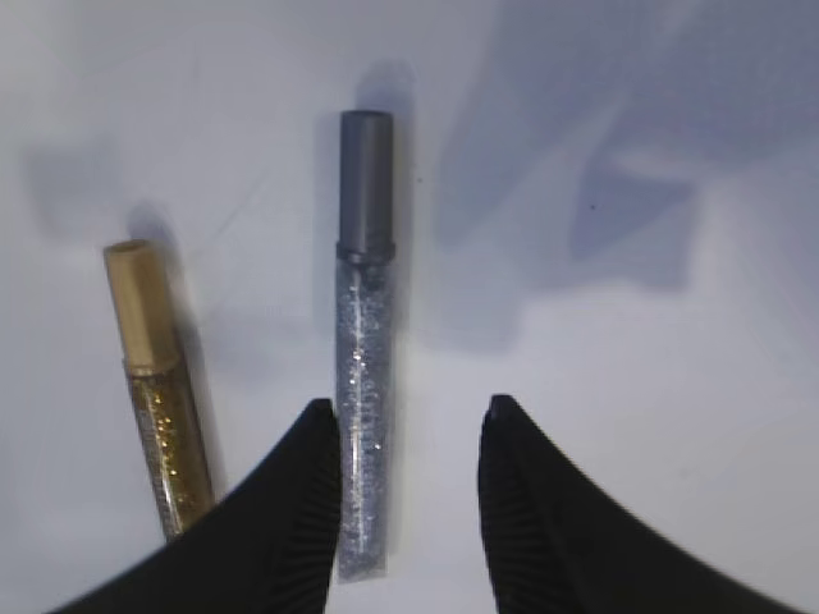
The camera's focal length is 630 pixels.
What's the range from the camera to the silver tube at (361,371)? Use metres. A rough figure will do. That's 0.16 m.
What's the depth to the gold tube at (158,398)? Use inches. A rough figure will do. About 6 in from the camera.
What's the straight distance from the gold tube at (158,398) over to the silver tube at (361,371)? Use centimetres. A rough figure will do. 5 cm
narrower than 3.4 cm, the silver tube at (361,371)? yep
